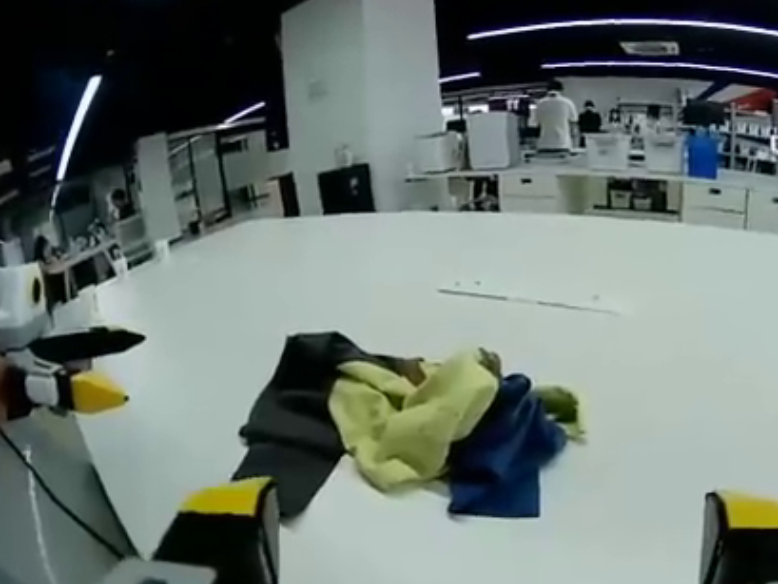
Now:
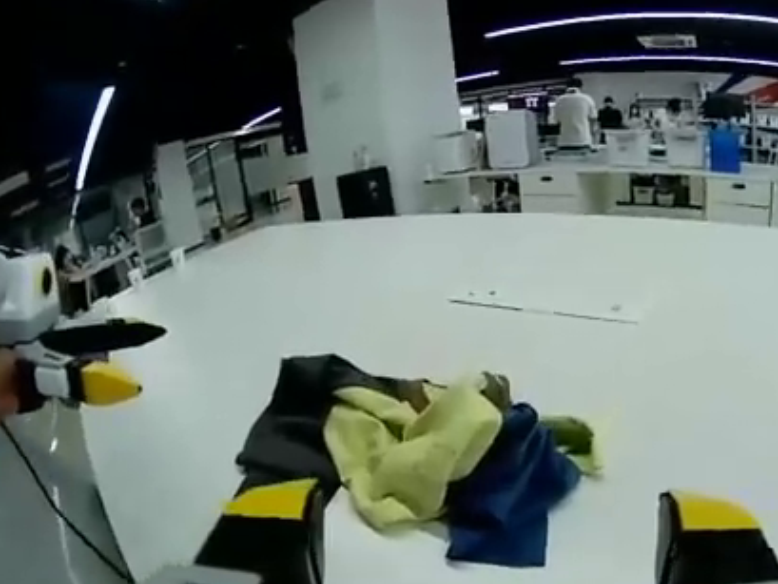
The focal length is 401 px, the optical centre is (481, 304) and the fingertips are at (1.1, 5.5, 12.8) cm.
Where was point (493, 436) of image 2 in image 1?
[490, 401]
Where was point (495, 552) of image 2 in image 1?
[493, 505]
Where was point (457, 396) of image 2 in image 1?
[455, 368]
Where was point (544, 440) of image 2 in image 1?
[535, 408]
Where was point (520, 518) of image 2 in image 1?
[515, 473]
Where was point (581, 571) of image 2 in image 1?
[573, 522]
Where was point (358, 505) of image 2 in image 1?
[363, 468]
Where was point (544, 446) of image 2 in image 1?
[535, 413]
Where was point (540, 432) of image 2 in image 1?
[530, 400]
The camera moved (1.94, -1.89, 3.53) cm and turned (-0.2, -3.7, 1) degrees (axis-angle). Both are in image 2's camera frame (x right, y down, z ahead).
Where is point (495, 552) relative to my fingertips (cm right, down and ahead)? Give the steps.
Match in image 1: (493, 505)
Lens distortion: too large to triangulate
Depth by eye ≈ 23.0 cm
Right of the camera ≈ 0.9 cm
Down from the camera ≈ 16.5 cm
Offset = (right, down, depth) - fingertips = (0.9, 16.5, 23.0) - (1.1, 5.5, 12.8) = (-0.2, 11.0, 10.2) cm
Is that point where the fingertips would close? no
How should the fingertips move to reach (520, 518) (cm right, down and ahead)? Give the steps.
Match in image 1: (515, 473)
Lens distortion: too large to triangulate
Depth by eye ≈ 24.7 cm
Right of the camera ≈ 2.7 cm
Down from the camera ≈ 14.7 cm
Offset = (right, down, depth) - fingertips = (2.7, 14.7, 24.7) - (1.1, 5.5, 12.8) = (1.6, 9.2, 11.9) cm
Is that point where the fingertips would close? no
